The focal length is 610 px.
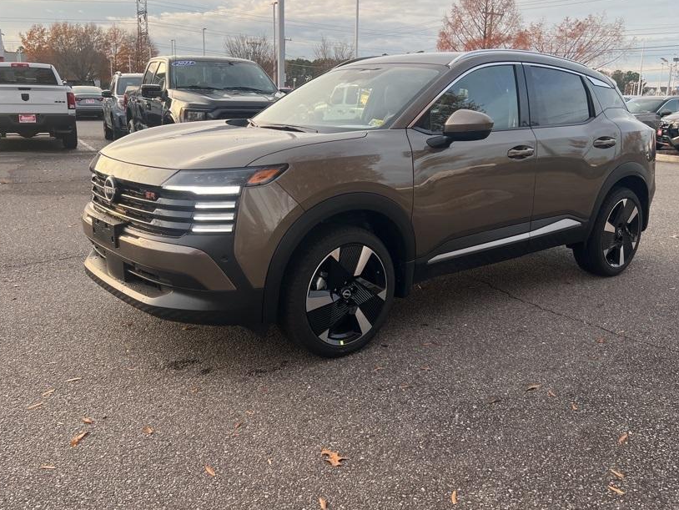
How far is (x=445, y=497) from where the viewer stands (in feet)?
7.93

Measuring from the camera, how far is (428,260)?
3876 mm

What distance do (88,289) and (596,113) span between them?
4.23m

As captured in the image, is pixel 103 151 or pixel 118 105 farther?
pixel 118 105

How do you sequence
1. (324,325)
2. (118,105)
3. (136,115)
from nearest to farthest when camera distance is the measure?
(324,325) < (136,115) < (118,105)

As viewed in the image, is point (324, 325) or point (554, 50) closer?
point (324, 325)

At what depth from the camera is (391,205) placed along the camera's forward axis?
3.55 metres

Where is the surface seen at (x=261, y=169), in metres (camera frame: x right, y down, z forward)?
(-0.39, -0.43, 3.09)

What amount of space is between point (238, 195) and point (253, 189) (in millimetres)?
86

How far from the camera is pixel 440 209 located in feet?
12.5

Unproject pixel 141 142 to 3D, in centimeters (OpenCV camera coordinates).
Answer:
(-122, -70, 378)

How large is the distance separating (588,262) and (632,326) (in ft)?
3.67

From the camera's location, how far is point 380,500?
240 centimetres

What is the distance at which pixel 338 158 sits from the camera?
3.34 m

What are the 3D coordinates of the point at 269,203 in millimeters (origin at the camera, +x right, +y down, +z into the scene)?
(-355, -262, 3092)

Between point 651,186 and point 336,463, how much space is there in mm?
4162

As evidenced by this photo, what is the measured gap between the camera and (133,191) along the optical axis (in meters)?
3.32

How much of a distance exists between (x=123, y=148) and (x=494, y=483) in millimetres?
2720

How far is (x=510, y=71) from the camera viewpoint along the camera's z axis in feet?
14.2

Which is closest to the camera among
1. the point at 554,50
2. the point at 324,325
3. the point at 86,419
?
the point at 86,419

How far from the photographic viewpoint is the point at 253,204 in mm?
3055

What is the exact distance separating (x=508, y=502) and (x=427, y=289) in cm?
259

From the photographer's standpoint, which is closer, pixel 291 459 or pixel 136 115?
pixel 291 459
